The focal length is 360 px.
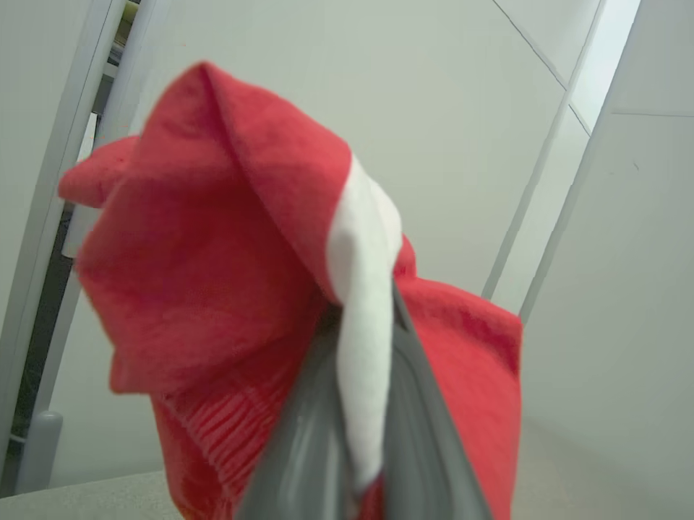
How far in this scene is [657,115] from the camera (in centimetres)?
77.0

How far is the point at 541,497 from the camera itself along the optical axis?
0.521m

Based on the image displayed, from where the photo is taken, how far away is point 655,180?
756mm

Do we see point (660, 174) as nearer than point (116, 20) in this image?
No

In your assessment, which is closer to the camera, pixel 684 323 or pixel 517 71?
pixel 684 323

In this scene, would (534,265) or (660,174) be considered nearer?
(660,174)

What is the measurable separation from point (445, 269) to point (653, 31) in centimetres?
79.8

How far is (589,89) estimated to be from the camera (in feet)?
3.241

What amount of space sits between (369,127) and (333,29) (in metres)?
0.175

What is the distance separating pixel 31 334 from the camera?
493 millimetres

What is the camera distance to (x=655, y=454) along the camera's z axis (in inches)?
26.89

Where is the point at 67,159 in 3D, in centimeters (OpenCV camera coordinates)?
(-35.8, -12.8, 45.7)

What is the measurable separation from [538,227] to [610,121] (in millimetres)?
334

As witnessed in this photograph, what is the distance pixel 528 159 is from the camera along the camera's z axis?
0.995m

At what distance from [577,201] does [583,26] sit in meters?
0.499

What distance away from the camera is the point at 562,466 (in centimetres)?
64.2

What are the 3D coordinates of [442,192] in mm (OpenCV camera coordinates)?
(229, -164, 842)
